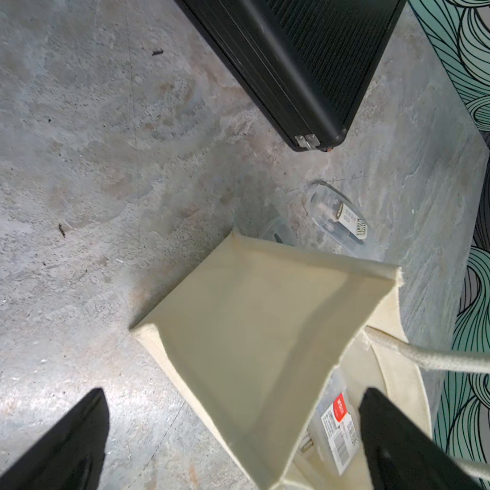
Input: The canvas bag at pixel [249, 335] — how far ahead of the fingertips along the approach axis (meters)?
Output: 0.071
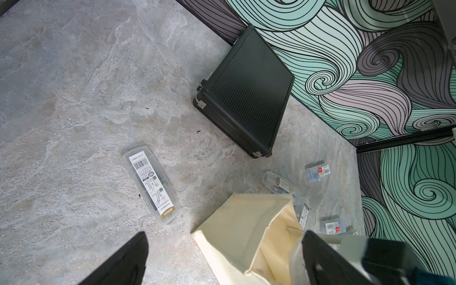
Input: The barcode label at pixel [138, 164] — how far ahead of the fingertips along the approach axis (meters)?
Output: 0.165
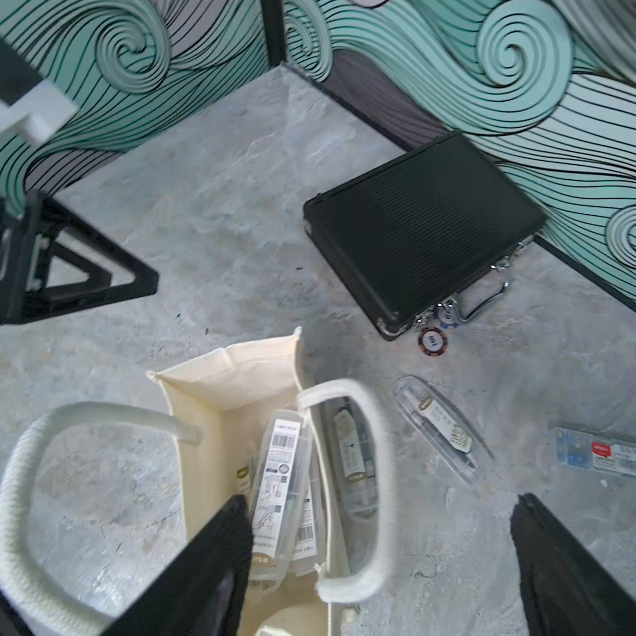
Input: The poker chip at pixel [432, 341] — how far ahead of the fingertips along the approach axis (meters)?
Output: 0.364
